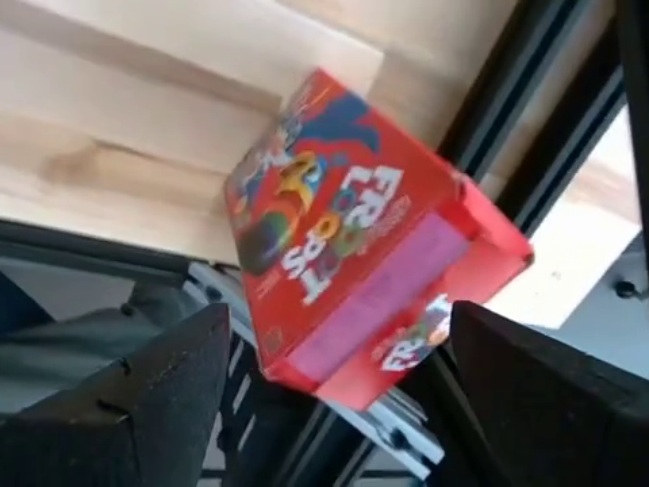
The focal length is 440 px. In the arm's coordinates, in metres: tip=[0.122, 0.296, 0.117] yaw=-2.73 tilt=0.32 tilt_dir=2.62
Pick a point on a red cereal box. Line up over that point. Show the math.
Red cereal box: pixel (365, 244)
Going straight down, the gripper lands at: (346, 318)
Error right in the image ≈ 0.004 m
Error up in the image ≈ 0.019 m
Image right, in the arm's axes = (cos(yaw), sin(yaw)) = (cos(-2.73), sin(-2.73)) = (-0.916, -0.400)
Image up, in the arm's axes = (-sin(yaw), cos(yaw)) = (0.400, -0.916)
Move = error right · image right + error up · image up = 0.004 · (-0.916, -0.400) + 0.019 · (0.400, -0.916) = (0.004, -0.019) m
Target = tip + move = (0.122, 0.296) + (0.004, -0.019) = (0.126, 0.277) m
Length of the move = √(0.004² + (-0.019)²) = 0.019 m
Lined up to begin with (within 0.02 m)? 0.019 < 0.02, so yes
